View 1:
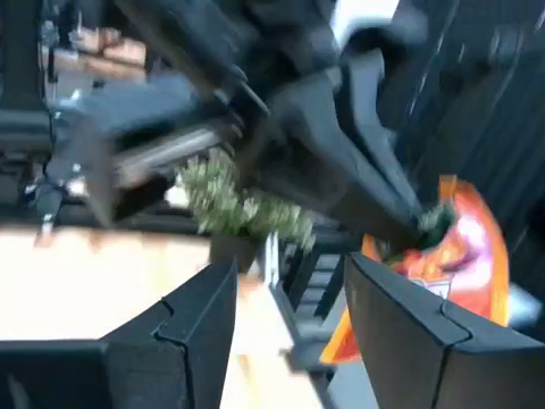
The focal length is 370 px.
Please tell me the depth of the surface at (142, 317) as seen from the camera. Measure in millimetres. 67 millimetres
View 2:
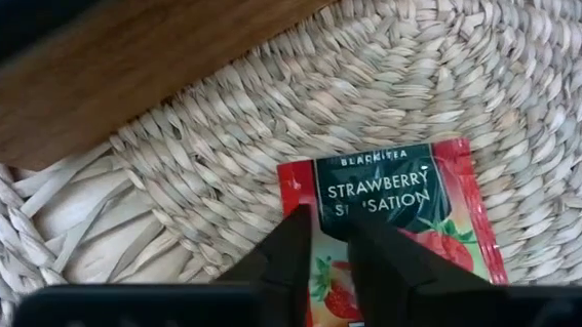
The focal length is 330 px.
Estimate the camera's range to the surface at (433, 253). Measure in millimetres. 70 millimetres
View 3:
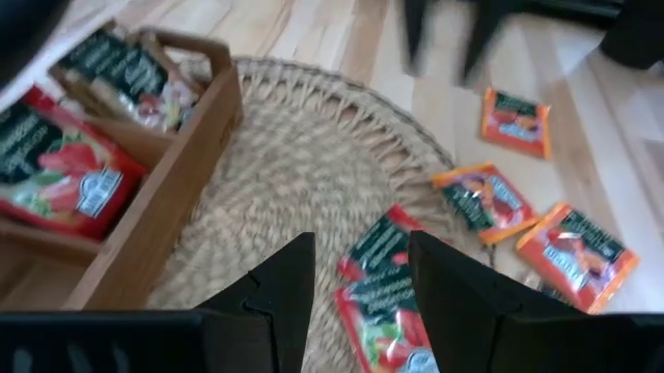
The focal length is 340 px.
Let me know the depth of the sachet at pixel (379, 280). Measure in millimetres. 211 millimetres
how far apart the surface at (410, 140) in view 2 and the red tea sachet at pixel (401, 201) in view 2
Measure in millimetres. 25 millimetres
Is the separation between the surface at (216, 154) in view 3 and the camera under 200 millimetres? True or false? False
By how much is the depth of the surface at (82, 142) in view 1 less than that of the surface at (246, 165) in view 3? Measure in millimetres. 155 millimetres
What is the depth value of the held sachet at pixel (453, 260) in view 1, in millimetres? 126 millimetres
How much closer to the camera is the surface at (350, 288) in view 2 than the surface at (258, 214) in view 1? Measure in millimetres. 360 millimetres
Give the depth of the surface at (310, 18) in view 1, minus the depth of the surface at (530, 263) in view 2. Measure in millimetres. 56 millimetres
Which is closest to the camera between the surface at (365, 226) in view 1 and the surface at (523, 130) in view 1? The surface at (365, 226) in view 1
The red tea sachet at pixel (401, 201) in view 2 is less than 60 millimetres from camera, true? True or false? False
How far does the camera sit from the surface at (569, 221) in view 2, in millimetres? 99 millimetres
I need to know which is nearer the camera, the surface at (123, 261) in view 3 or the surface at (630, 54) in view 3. The surface at (123, 261) in view 3
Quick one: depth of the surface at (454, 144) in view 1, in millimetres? 2174 millimetres
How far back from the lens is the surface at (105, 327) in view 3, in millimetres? 34 millimetres
